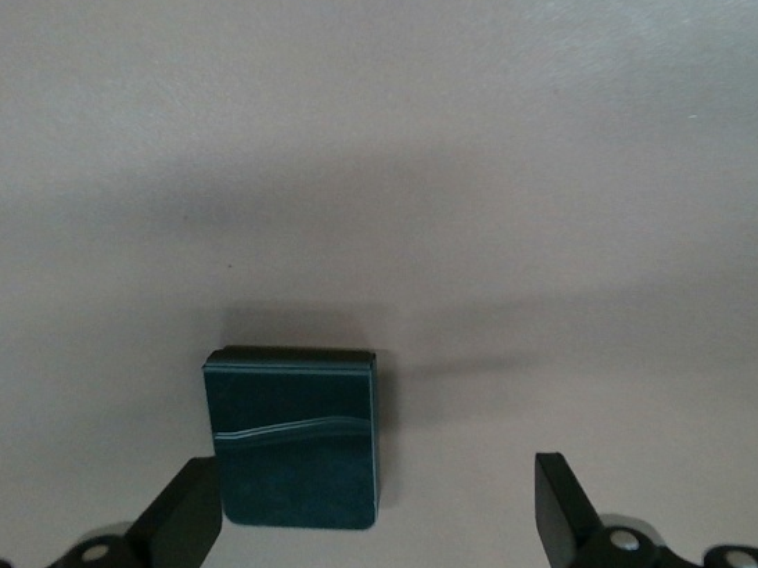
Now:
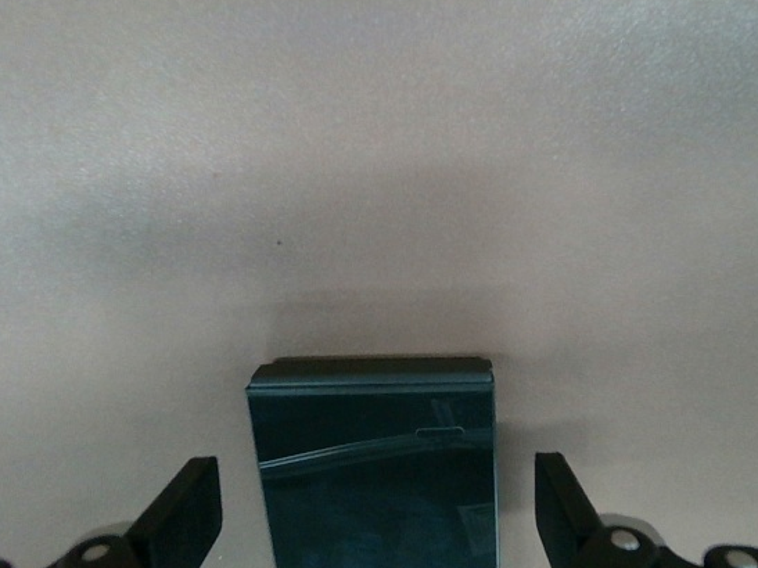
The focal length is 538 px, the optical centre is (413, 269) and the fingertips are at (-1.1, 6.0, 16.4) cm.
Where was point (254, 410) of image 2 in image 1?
[210, 386]
